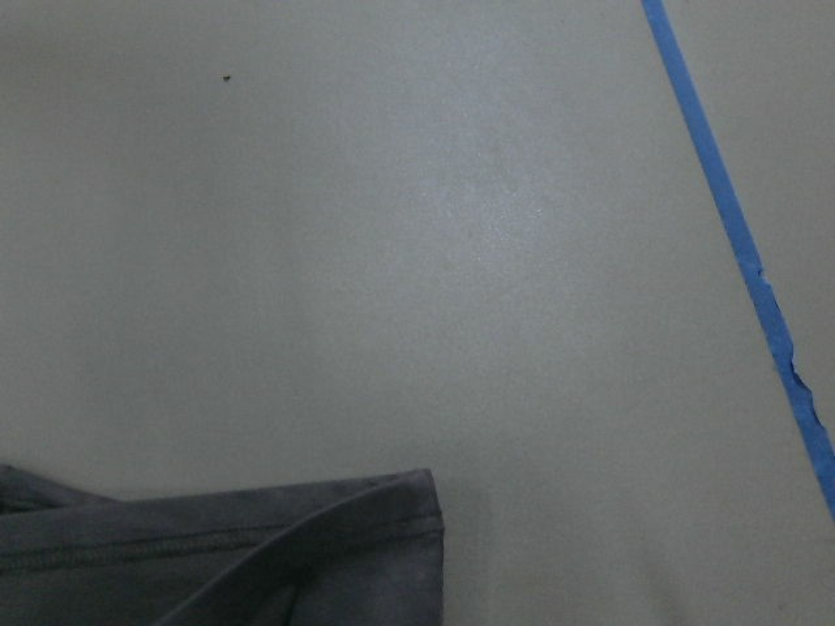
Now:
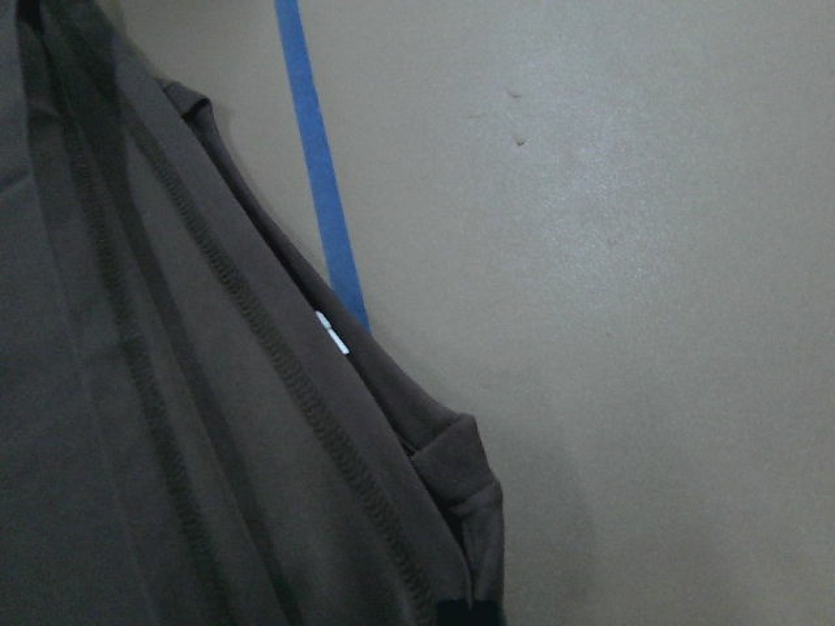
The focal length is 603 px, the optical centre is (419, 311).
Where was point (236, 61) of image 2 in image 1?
out of view
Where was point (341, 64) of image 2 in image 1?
out of view
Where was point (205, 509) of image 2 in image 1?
out of view
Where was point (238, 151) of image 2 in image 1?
out of view
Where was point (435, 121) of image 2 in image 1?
out of view
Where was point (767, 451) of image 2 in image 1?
out of view
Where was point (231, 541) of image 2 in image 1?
out of view
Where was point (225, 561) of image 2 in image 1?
out of view
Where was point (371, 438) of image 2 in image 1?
out of view
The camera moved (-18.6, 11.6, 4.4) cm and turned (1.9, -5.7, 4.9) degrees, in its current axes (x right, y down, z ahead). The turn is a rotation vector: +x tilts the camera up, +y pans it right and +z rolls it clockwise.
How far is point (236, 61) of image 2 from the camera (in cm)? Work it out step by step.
Same point in image 1: out of view, so can't triangulate
Depth by eye ≈ 25.6 cm
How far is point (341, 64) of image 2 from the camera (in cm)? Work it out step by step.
Same point in image 1: out of view, so can't triangulate
Depth by eye ≈ 24.7 cm
